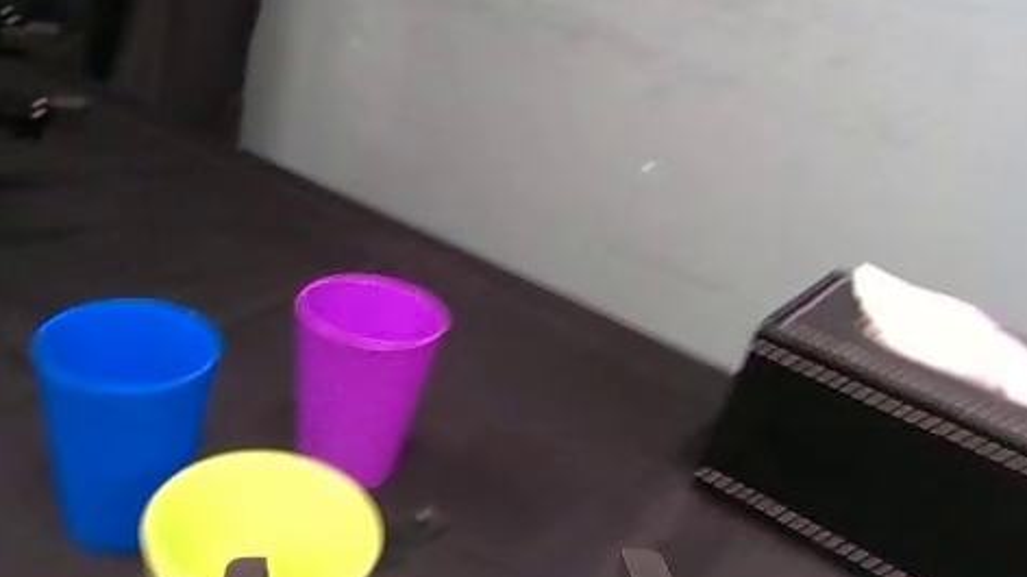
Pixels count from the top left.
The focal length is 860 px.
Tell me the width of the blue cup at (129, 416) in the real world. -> Roughly 54 mm
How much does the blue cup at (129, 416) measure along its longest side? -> Roughly 96 mm
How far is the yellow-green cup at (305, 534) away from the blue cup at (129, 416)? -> Roughly 72 mm
